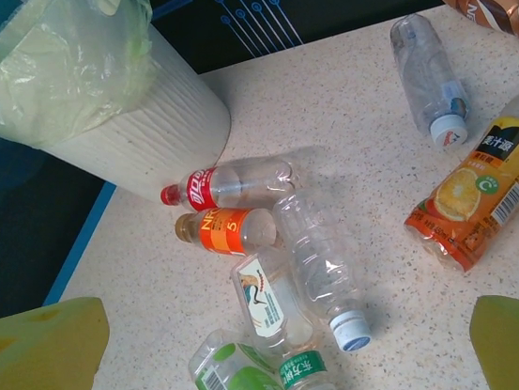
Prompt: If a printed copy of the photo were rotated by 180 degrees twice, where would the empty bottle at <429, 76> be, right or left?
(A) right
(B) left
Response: (A)

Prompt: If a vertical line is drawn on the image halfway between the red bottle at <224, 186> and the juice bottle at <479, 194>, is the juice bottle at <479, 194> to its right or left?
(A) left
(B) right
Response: (B)

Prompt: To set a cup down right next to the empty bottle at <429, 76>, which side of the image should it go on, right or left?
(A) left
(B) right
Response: (B)

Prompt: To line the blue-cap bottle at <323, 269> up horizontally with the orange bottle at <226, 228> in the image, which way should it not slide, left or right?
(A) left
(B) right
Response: (B)

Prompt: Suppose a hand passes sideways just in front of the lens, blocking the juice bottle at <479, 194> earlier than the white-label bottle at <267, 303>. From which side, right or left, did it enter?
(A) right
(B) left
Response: (A)

